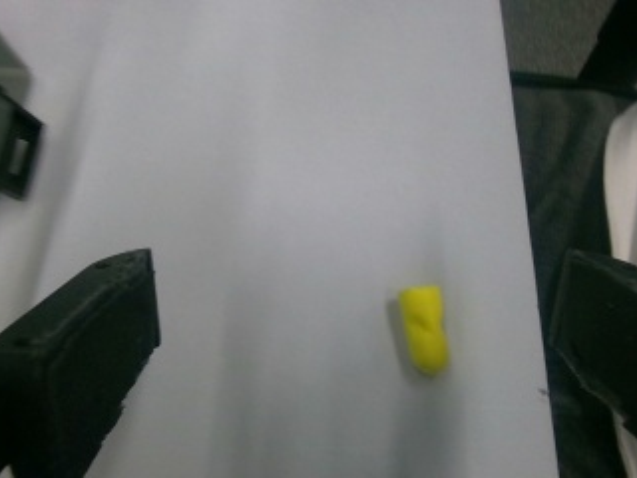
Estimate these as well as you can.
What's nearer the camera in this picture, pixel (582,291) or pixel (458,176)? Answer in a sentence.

Pixel (582,291) is nearer.

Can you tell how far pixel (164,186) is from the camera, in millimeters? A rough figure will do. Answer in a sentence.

I'd estimate 146mm.

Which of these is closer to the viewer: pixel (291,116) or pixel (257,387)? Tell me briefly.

Going with pixel (257,387).

